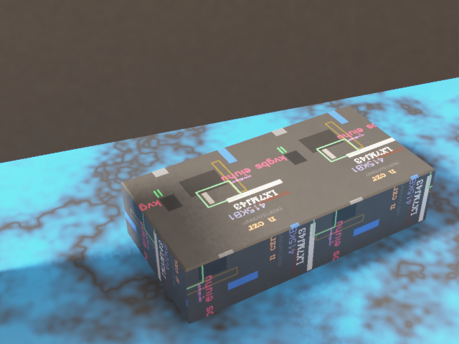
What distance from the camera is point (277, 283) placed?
314 mm

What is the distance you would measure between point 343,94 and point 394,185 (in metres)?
0.442

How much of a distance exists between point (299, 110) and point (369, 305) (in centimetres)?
16.1

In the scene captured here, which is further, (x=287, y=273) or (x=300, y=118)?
(x=300, y=118)

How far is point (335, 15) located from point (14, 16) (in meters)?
0.304

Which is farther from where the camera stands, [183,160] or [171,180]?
[183,160]

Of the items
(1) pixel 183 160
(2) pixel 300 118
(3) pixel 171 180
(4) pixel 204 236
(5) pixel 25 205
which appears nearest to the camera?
(4) pixel 204 236

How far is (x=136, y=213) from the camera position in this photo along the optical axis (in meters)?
0.317

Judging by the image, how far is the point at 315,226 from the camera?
305mm

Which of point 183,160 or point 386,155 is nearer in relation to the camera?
point 386,155

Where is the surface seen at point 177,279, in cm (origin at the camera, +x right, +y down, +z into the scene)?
(-2.2, 4.5, 29.1)

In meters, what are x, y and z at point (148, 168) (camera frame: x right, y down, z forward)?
(-0.045, -0.002, 0.386)

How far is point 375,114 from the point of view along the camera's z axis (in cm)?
42.8

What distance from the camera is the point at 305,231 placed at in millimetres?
304

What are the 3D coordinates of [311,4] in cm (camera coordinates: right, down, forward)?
(7.9, -16.2, 67.3)

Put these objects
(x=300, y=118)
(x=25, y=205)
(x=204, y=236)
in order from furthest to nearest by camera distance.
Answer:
(x=300, y=118) > (x=25, y=205) > (x=204, y=236)

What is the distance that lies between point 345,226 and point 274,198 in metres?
0.035

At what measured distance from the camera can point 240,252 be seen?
0.947ft

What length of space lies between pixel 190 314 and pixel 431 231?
0.130 m

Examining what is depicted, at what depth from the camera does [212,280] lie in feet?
0.949

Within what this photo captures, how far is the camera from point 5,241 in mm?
341

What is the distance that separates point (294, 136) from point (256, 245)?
0.080 m

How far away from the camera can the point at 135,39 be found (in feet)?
2.088
